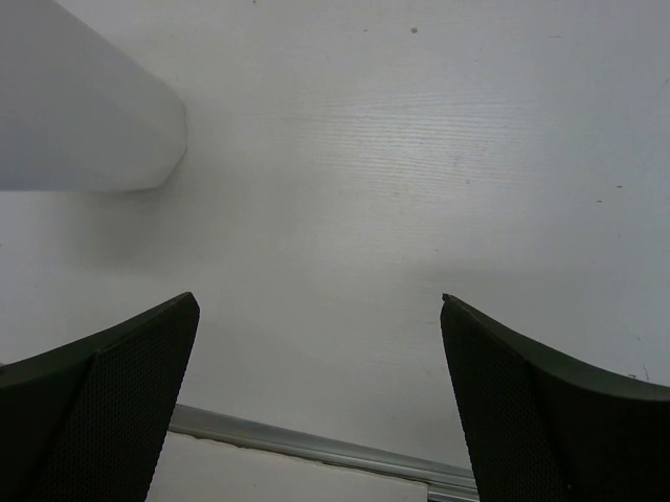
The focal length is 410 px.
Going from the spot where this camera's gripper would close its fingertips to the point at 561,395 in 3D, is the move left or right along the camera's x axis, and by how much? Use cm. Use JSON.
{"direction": "right", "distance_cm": 4.6}

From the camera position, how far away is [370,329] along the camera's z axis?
1.570 ft

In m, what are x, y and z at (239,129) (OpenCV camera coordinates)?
(-0.122, -0.163, 0.521)

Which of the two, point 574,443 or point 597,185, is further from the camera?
point 597,185

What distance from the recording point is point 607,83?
40.3 centimetres

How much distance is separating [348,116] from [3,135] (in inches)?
12.81

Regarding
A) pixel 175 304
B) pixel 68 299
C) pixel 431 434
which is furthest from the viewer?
pixel 68 299

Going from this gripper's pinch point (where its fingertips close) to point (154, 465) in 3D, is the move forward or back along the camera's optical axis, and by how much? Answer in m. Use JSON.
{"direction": "back", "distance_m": 0.035}

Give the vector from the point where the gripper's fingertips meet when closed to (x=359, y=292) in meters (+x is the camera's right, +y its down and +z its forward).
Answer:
(0.035, 0.024, 0.331)

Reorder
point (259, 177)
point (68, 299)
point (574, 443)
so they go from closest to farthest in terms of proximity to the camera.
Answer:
point (574, 443) < point (259, 177) < point (68, 299)

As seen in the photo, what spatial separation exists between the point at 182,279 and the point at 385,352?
28.6 cm

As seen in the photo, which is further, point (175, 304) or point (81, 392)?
point (175, 304)

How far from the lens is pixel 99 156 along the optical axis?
401 mm

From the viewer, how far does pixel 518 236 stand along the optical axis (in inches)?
16.93

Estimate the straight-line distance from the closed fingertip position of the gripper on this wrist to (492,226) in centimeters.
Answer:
34.0

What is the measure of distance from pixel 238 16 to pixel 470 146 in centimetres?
33.8

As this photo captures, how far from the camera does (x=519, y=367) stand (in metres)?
0.087

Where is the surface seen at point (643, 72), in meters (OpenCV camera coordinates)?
(0.299, -0.180, 0.394)

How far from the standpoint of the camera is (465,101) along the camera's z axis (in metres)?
0.442

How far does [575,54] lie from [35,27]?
1.614 ft

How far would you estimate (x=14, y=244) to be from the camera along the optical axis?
638 millimetres

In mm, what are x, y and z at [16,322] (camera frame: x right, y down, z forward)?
(-506, 104, 642)

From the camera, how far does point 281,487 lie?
0.512 metres

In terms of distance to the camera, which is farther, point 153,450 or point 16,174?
point 16,174

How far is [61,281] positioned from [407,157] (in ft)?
1.768

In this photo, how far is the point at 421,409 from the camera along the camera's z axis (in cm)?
46.4

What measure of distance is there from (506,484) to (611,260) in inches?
15.56
